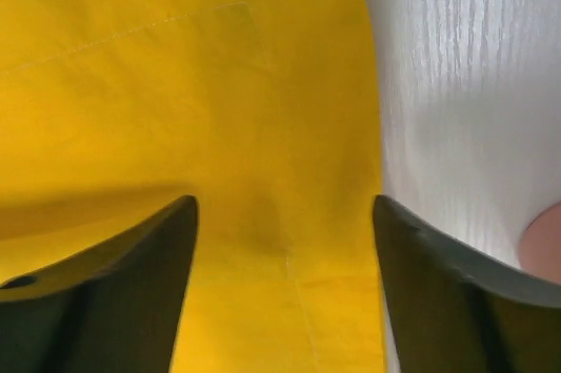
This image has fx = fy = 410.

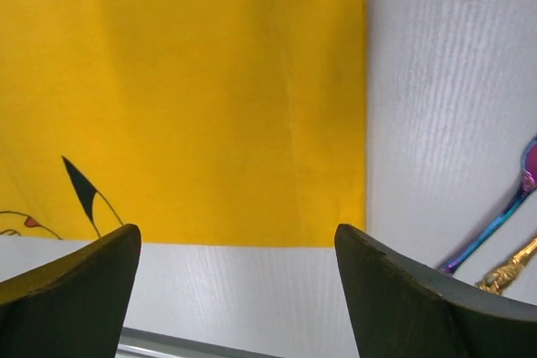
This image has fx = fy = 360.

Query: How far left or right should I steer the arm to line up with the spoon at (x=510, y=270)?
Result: Approximately 6.6in right.
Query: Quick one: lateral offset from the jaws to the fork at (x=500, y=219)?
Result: It's 6.0in right.
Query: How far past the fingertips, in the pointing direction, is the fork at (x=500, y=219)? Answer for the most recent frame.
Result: 1.3in ahead.
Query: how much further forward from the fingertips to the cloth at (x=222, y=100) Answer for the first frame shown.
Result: Around 1.7in to go.
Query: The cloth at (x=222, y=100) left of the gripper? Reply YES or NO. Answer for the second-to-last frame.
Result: YES.
